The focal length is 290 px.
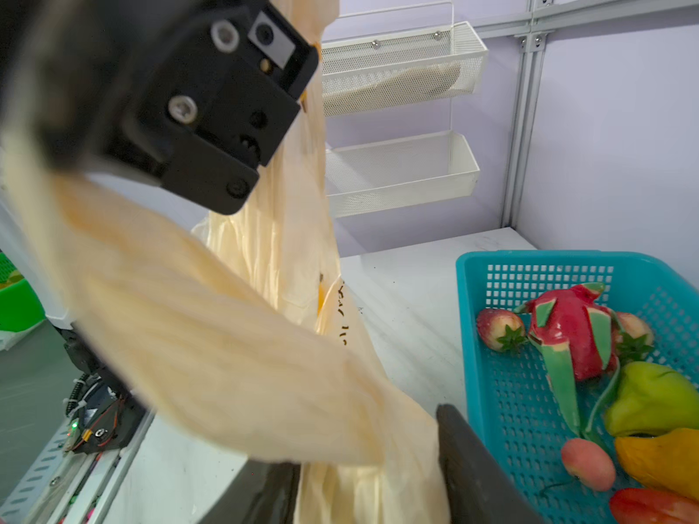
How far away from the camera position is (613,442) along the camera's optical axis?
30.3 centimetres

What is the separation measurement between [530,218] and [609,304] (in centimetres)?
29.0

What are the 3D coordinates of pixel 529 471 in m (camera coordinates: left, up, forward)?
(-0.187, -0.202, 0.299)

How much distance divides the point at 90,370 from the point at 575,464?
574 mm

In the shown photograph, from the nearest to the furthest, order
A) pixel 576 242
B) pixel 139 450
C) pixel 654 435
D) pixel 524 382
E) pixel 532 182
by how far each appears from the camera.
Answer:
pixel 654 435
pixel 524 382
pixel 139 450
pixel 576 242
pixel 532 182

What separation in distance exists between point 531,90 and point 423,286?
1.429 ft

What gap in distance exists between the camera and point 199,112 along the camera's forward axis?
85 mm

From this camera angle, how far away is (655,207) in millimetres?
379

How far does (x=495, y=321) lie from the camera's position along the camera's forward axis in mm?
403

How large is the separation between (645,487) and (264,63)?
437 millimetres

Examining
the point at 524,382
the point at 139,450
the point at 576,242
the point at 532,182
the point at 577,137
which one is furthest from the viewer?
the point at 532,182

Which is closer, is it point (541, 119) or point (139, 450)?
point (139, 450)

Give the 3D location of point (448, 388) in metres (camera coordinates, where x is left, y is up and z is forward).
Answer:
(-0.134, -0.159, 0.392)

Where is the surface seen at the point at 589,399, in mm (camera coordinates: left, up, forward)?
(-279, -150, 331)

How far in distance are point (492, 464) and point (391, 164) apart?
1.969 feet

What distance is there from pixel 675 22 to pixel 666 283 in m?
0.29

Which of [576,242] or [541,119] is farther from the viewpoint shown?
[541,119]

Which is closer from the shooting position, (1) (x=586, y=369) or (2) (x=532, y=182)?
(1) (x=586, y=369)

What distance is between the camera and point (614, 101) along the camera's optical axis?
413mm

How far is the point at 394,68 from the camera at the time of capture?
42.5 cm

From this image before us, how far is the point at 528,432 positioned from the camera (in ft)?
1.08

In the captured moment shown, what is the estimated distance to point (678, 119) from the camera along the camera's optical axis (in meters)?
0.34

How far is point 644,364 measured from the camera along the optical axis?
11.92 inches
